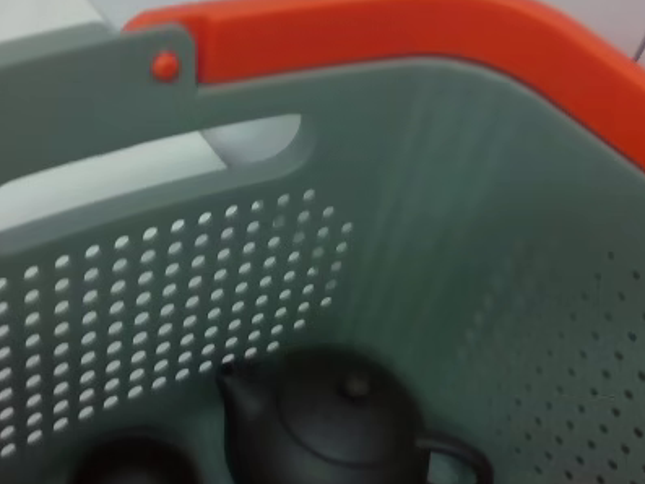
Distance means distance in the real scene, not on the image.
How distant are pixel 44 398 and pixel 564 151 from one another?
0.19 meters

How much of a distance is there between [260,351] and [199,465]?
1.95 inches

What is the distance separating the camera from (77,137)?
262 mm

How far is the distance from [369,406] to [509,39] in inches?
5.29

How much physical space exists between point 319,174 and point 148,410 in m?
0.11

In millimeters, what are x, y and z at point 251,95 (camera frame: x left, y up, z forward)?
(21, 43, 289)

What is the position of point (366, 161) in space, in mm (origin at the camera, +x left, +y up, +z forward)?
(-15, 28, 338)

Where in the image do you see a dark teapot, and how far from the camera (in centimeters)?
[335,444], 34.1 centimeters

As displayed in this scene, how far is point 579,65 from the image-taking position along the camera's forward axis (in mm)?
302

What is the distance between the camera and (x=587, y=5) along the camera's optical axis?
0.32m

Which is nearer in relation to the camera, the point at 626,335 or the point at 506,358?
the point at 626,335

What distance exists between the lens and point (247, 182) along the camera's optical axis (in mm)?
318

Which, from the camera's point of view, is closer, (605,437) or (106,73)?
(106,73)

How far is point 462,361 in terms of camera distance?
38.4 centimetres

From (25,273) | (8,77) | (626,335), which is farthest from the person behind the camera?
(626,335)

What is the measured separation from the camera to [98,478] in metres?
0.35

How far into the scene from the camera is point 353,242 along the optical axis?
367 mm

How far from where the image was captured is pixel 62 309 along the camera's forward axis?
30.4 centimetres
